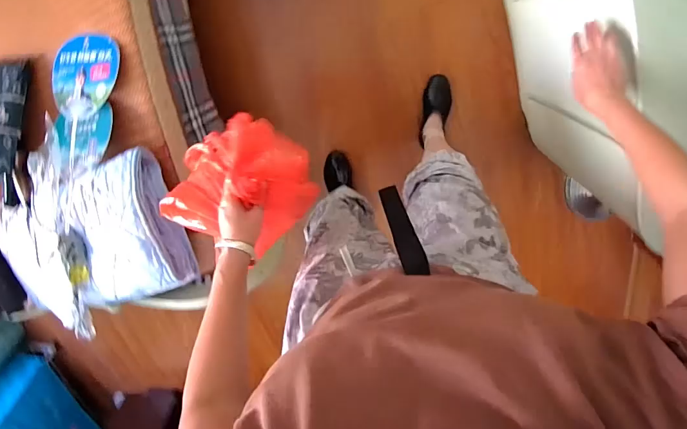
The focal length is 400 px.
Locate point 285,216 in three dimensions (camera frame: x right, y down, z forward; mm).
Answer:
(-92, 4, 627)

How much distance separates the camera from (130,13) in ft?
2.27

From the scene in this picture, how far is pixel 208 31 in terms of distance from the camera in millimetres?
1226

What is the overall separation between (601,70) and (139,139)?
888 mm

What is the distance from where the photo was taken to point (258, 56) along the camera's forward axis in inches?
46.84

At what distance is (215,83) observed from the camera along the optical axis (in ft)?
4.26

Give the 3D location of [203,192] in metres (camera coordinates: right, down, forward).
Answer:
(-0.229, -0.030, 0.615)

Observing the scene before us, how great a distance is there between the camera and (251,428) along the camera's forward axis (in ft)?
0.81

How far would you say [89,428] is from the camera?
1966 millimetres

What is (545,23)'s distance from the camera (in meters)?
0.77

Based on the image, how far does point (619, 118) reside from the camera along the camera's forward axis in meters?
0.39

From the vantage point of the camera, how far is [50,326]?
1877mm

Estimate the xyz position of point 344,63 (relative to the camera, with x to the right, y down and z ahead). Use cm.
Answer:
(-0.1, -45.4, 112.9)
